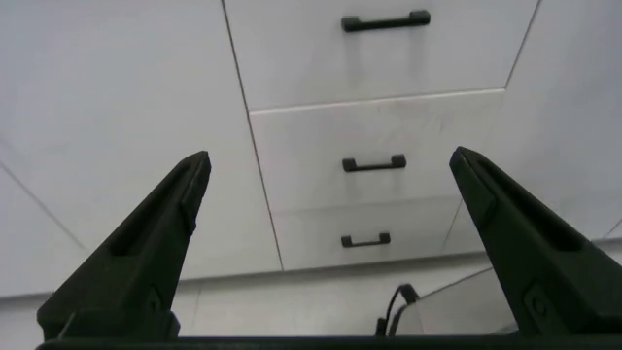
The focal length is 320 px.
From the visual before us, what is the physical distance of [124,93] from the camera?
40.6cm

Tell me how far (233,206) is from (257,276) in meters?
0.300

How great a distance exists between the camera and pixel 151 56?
0.380m

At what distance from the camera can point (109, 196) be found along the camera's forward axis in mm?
510

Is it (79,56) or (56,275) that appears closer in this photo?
(79,56)

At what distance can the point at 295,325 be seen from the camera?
706 mm

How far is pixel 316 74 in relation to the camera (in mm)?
414

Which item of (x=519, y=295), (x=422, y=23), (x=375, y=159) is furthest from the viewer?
(x=375, y=159)

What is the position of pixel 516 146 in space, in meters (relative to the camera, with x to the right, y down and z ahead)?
(0.342, -0.055, 0.526)

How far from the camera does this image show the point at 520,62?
432 mm

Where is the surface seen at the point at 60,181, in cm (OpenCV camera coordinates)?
(-37.8, 0.3, 48.4)

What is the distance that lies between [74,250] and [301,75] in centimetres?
52.5

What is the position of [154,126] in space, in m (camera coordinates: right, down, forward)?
(-0.214, -0.072, 0.439)

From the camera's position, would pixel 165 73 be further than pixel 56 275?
No

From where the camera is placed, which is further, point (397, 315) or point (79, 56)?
point (397, 315)

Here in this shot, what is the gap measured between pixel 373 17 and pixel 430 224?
1.354ft

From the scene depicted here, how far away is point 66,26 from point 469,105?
518 millimetres

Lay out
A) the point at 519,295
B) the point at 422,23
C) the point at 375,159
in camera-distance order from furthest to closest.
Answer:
the point at 375,159 → the point at 422,23 → the point at 519,295

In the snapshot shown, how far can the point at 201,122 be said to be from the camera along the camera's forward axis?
44.1 centimetres

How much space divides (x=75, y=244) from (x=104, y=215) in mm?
104

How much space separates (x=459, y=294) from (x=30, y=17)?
0.698 m

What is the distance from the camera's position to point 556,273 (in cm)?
7.5

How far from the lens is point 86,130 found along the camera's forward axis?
17.10 inches
